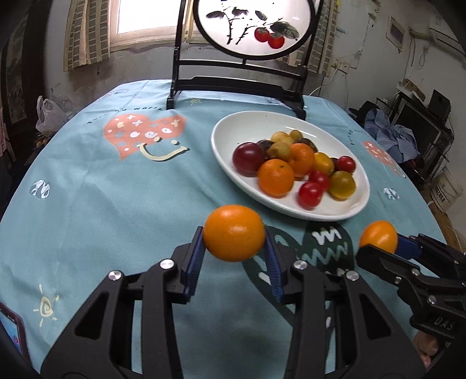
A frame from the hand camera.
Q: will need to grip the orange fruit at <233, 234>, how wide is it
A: 3.7 centimetres
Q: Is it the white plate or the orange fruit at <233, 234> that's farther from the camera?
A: the white plate
